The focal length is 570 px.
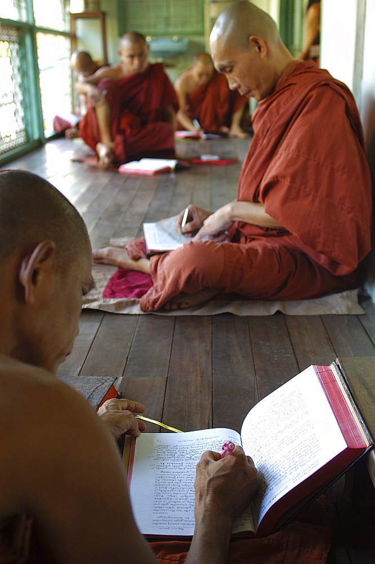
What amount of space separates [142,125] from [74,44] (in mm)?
4389

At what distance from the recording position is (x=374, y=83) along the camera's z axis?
2311 mm

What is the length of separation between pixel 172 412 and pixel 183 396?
0.09 m

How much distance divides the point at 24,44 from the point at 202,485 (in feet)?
19.3

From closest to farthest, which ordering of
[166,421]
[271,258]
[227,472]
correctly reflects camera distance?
[227,472]
[166,421]
[271,258]

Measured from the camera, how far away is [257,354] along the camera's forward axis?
1.91m

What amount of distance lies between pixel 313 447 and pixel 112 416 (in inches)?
18.1

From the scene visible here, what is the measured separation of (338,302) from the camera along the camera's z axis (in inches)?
87.7

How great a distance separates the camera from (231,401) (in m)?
1.63

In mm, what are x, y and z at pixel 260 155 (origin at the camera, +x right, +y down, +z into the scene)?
(297, -514, 2320)

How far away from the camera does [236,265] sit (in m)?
2.20

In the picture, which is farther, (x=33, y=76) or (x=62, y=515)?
(x=33, y=76)

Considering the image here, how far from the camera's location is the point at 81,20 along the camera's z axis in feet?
31.6

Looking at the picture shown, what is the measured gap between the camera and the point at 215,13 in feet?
30.8

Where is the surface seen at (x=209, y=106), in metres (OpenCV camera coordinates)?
(0.27, -2.20, 7.16)

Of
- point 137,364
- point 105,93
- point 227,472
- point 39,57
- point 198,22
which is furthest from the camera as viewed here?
point 198,22

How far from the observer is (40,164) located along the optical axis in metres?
5.27

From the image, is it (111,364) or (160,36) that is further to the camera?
(160,36)

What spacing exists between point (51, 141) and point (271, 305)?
5.16 m

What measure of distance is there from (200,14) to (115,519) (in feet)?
34.5

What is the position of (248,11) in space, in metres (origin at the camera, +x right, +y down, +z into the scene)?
(0.24, -1.07, 2.26)

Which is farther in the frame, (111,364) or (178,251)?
(178,251)

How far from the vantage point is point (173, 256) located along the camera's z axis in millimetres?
2256
